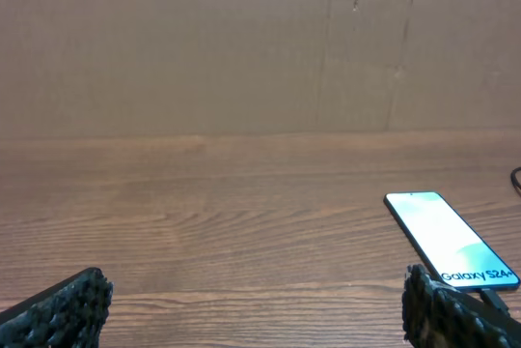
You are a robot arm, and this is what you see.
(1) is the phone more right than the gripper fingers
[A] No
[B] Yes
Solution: B
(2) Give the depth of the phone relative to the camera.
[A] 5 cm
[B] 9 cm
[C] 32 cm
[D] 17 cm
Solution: C
